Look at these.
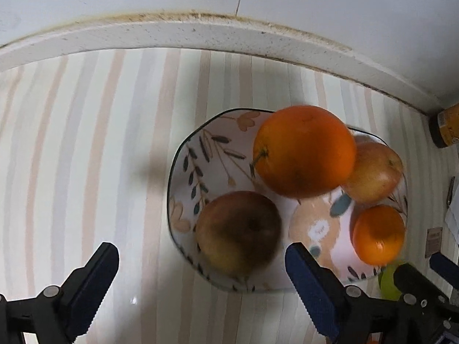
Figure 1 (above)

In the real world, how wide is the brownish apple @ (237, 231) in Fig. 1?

~59 mm

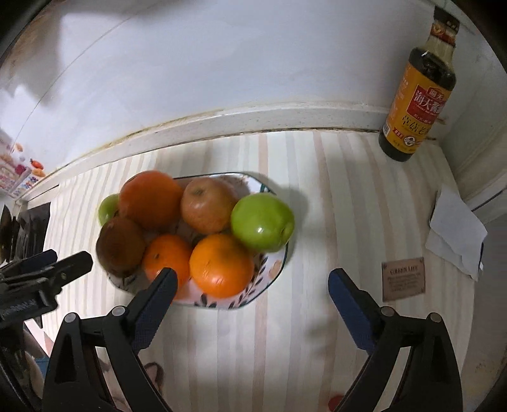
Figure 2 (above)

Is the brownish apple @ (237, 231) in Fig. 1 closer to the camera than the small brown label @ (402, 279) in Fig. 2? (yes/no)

yes

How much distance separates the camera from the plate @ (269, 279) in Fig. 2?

~182 mm

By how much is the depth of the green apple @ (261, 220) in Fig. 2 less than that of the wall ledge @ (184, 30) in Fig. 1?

31 mm

